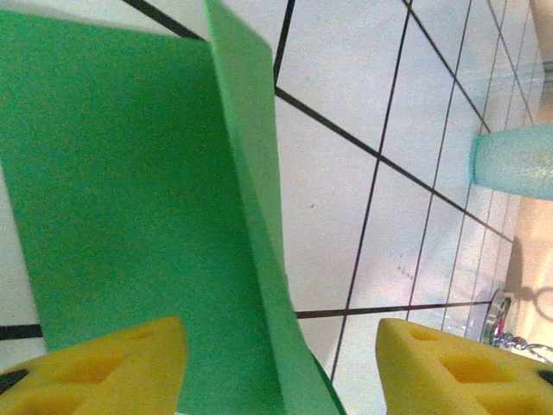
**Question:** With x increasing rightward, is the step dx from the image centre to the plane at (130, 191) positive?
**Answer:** no

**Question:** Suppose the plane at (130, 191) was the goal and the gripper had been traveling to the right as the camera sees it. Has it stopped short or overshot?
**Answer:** overshot

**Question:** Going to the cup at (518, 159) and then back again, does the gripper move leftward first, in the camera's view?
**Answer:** no

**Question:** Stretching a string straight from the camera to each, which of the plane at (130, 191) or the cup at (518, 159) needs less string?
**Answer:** the plane

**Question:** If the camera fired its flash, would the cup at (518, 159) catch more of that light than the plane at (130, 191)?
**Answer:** no

